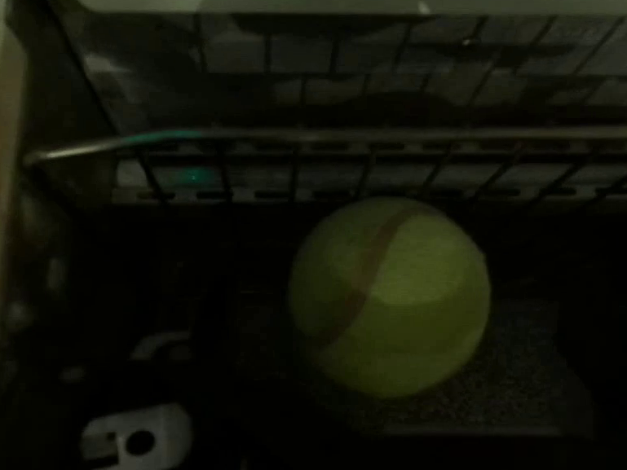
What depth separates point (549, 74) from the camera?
0.687 feet

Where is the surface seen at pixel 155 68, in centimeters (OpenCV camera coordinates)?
(-5.3, -5.6, 19.7)

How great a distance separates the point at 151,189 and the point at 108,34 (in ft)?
0.21

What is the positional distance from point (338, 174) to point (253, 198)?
0.115 ft

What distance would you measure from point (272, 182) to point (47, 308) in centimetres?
10.5

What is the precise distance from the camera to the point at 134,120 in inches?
8.94

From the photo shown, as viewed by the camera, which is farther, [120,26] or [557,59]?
[557,59]

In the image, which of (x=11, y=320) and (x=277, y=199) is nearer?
(x=11, y=320)

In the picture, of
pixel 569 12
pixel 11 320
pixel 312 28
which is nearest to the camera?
pixel 11 320

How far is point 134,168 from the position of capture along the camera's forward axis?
233mm

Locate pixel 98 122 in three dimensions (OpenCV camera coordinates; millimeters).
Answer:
(-77, -40, 209)

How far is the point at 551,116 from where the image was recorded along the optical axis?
23.6cm

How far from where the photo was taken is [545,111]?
23.2 cm

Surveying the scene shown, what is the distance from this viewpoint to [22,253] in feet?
0.47

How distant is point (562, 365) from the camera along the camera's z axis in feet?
1.13

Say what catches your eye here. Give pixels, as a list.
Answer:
- wire rack (395,133)
- ball (390,293)

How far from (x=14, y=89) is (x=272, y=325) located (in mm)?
213

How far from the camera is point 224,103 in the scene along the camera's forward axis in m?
0.22
